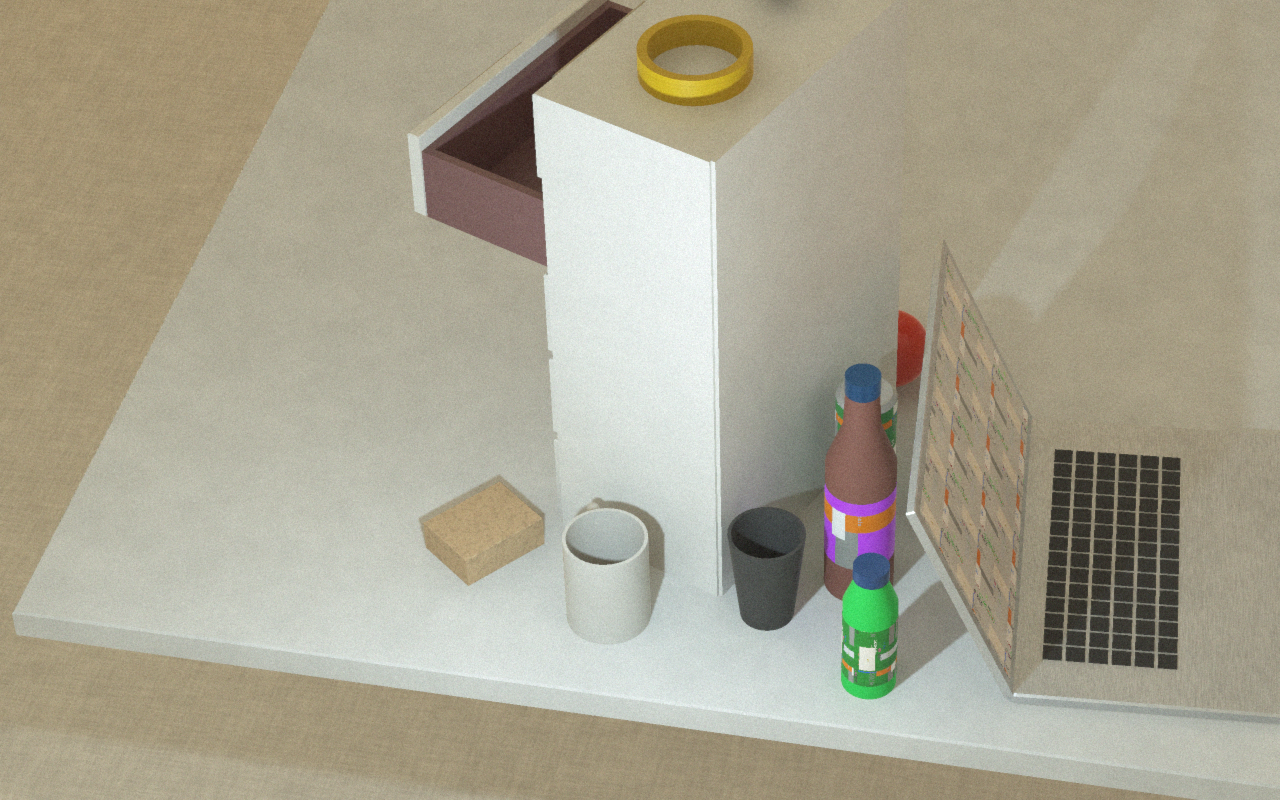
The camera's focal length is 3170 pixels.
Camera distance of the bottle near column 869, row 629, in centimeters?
257 centimetres
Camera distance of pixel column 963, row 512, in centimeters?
260 centimetres
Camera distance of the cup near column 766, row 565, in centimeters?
262 centimetres
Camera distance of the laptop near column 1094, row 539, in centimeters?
274 centimetres
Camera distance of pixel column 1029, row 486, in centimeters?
280 centimetres
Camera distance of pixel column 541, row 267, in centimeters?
307 centimetres
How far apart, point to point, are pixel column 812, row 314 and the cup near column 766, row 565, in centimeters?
22 centimetres
